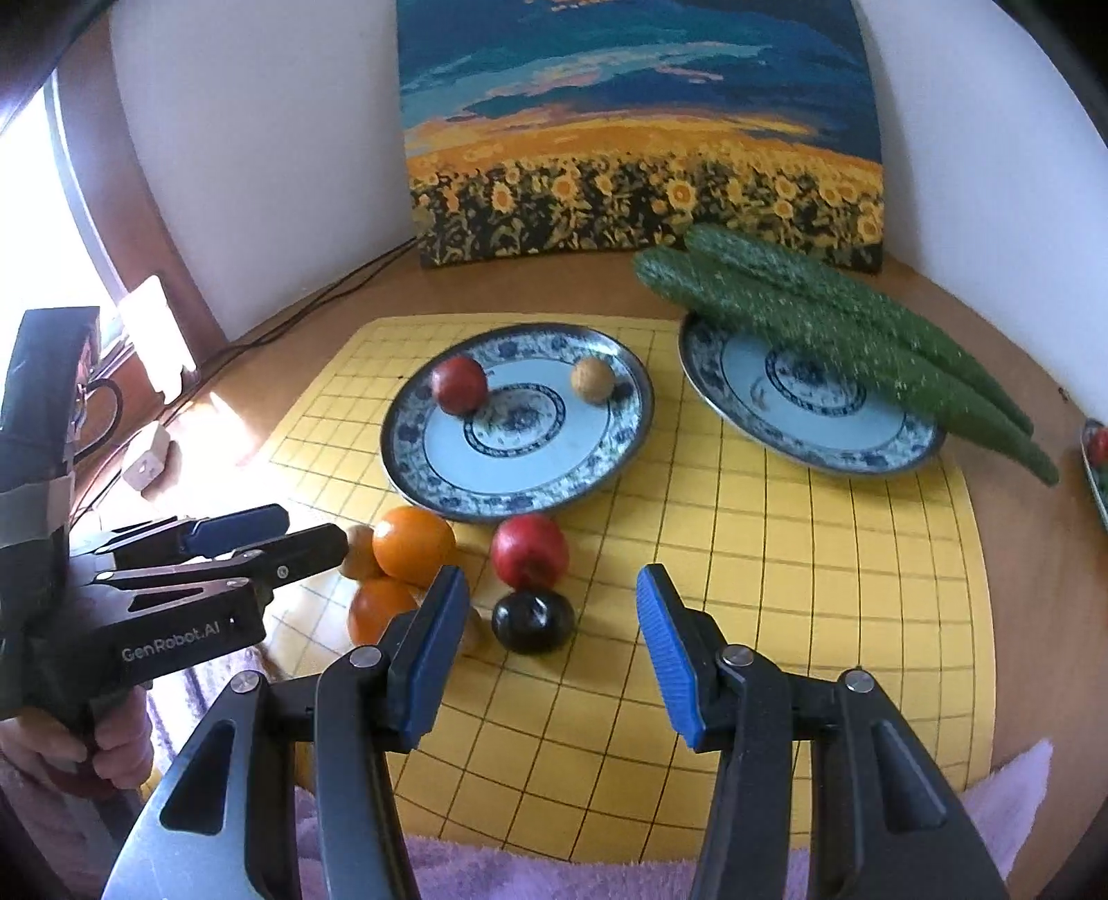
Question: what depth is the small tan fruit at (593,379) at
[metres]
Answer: 0.217 metres

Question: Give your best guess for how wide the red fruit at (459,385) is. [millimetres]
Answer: 31 millimetres

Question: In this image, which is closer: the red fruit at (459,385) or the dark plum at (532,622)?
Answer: the dark plum

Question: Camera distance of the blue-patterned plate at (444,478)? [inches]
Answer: 8.3 inches

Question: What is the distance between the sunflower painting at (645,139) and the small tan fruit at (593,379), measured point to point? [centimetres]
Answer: 27.8 centimetres

